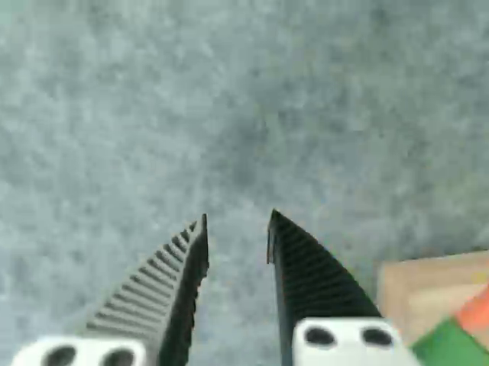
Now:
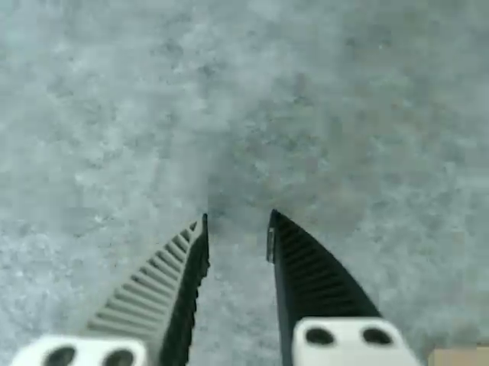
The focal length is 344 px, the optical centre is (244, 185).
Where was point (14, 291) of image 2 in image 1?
out of view
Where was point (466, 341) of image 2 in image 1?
[418, 255]
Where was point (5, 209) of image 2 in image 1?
out of view
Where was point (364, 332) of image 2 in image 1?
on the gripper
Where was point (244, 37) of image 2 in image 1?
out of view
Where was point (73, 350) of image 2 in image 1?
on the gripper
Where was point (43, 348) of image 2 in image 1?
on the gripper
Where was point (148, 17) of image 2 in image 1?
out of view
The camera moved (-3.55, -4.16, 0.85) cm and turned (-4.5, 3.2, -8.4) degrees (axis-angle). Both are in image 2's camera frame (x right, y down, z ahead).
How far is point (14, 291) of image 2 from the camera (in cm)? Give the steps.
In image 1: out of view, so can't triangulate
Estimated depth ≈ 13.9 cm
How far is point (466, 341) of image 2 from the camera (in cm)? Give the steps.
In image 1: (418, 255)
Lens distortion: small
With the camera's turn undone = (418, 255) rotated by (4.5, -3.2, 8.4) degrees = (383, 248)
Disparity in y = 248 - 341 = -93 px
Pixels from centre = 248 - 185 = 63 px
Depth = (focal length * move down - pixels from centre * move ahead) / disparity = (344 * (-4.16) - 63 * 0.85) / (-93) = (-1431.04 - 53.55) / (-93) = -1484.59 / (-93) = 16.0 cm
